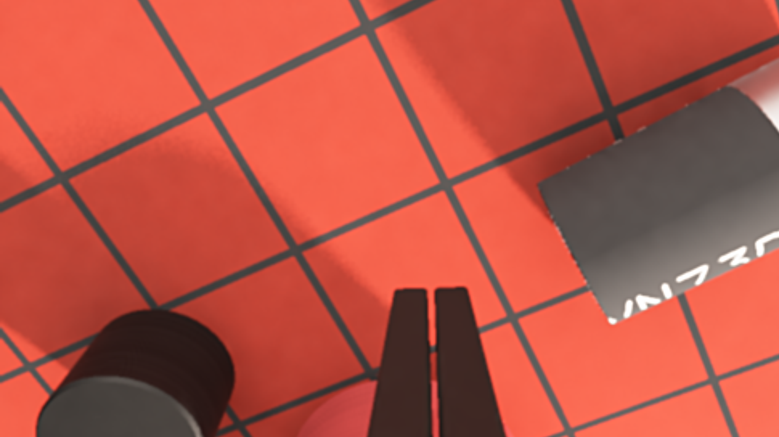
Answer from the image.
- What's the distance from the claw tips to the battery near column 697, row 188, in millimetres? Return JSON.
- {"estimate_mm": 59}
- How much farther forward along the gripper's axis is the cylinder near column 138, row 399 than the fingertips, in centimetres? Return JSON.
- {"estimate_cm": 3.3}
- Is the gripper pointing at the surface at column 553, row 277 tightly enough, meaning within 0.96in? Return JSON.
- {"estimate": false}
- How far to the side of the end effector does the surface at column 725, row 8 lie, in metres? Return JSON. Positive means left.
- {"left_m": -0.062}
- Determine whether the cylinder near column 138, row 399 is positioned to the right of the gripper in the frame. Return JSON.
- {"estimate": false}
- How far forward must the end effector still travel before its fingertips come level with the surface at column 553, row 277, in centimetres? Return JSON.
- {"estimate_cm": 6.0}
